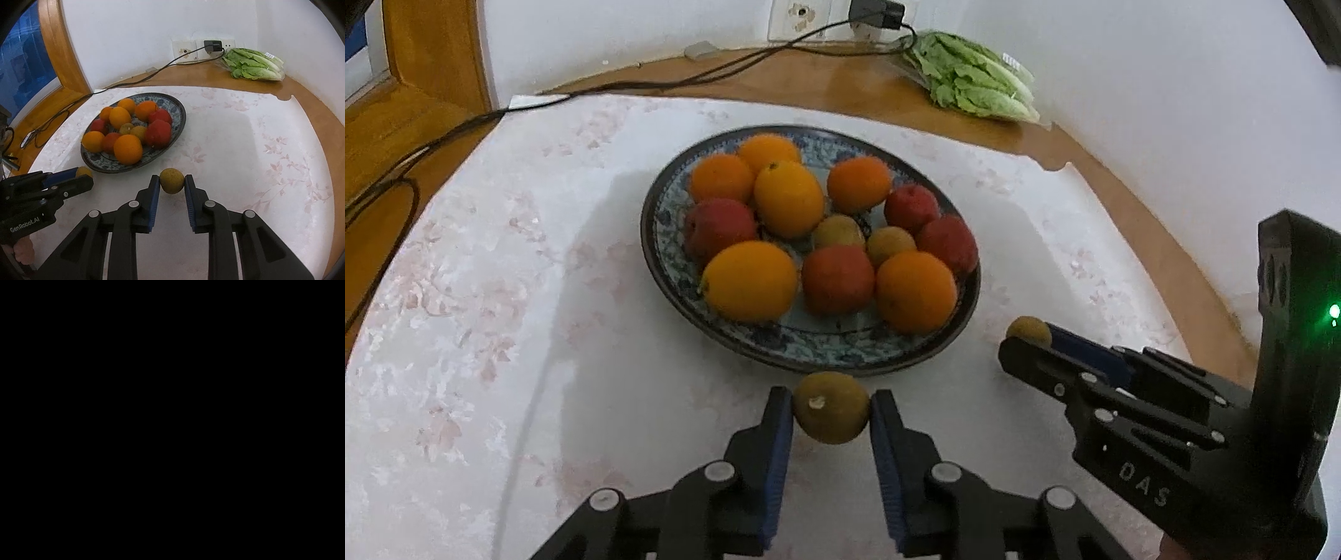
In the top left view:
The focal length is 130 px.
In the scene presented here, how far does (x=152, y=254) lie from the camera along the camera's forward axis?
93 millimetres

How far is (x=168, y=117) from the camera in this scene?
171 millimetres

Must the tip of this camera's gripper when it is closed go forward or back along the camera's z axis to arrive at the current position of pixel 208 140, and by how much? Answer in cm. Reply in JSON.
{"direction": "forward", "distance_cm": 4.1}

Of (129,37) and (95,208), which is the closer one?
(95,208)

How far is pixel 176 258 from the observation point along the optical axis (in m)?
0.09

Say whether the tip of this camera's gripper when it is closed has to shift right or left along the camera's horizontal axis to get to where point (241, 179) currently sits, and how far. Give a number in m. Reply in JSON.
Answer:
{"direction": "right", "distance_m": 0.074}

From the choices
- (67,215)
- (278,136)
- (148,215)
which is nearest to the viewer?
(148,215)

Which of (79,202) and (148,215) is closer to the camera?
(148,215)

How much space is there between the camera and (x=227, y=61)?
1.004 feet

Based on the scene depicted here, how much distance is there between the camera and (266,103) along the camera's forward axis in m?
0.20

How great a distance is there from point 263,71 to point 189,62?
0.27 meters

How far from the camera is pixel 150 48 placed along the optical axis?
36.1 centimetres

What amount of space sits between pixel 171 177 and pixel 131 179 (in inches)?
2.48

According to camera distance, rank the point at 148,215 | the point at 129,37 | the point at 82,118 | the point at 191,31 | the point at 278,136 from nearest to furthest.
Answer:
the point at 148,215 → the point at 278,136 → the point at 82,118 → the point at 129,37 → the point at 191,31

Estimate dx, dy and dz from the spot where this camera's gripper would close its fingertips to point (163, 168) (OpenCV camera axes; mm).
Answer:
(-11, -10, 25)

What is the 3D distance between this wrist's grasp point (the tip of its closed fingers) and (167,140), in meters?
0.05

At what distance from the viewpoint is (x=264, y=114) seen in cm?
18.5

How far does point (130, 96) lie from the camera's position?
9.76 inches

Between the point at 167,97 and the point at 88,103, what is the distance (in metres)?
0.27

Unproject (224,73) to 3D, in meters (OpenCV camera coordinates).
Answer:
(0.149, -0.207, 0.325)

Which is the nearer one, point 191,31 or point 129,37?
point 129,37

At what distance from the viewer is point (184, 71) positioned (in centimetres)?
36.3

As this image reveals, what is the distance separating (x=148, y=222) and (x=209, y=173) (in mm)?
93

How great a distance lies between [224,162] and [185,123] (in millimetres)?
85

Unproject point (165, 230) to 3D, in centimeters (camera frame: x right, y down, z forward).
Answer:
(-0.7, 8.1, 10.8)

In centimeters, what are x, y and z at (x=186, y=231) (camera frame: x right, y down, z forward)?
(1.3, 8.0, 10.5)

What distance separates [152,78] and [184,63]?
0.16 metres
